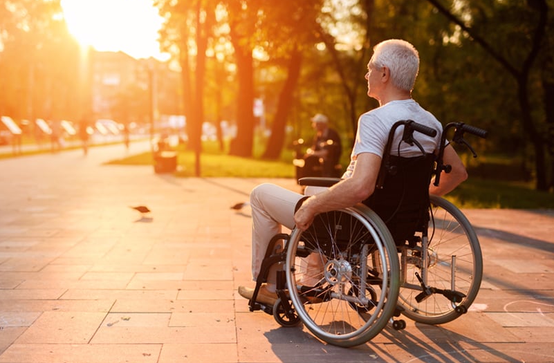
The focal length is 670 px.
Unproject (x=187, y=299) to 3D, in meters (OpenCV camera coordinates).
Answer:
(-0.62, 0.82, 4.70)

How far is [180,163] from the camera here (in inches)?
854

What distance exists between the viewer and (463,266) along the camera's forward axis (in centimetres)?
415

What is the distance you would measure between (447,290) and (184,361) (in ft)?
5.08

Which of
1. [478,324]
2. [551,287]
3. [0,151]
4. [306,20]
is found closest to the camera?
[478,324]

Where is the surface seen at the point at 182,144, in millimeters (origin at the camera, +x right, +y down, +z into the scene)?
(-6070, -2348, 43144)

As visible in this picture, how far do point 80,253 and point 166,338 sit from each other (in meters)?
2.85

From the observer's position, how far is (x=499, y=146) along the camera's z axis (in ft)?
105

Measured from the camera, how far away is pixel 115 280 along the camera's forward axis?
5.25 m

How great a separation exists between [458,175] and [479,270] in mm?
556

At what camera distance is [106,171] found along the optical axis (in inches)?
720

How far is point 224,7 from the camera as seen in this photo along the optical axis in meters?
13.1

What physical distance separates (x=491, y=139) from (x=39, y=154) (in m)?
18.2

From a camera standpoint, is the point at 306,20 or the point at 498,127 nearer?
the point at 306,20

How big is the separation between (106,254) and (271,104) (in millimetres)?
32336

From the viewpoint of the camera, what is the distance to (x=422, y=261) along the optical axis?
3.83 metres

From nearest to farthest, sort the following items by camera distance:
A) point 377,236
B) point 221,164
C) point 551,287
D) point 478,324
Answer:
point 377,236, point 478,324, point 551,287, point 221,164

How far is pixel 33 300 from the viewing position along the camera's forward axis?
15.0 ft

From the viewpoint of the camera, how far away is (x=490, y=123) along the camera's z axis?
2275 cm

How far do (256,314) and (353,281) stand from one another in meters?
0.81

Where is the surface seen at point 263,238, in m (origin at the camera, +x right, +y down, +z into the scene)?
(-0.09, 0.35, 4.21)

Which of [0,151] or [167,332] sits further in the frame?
[0,151]

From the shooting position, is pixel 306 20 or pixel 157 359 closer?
pixel 157 359
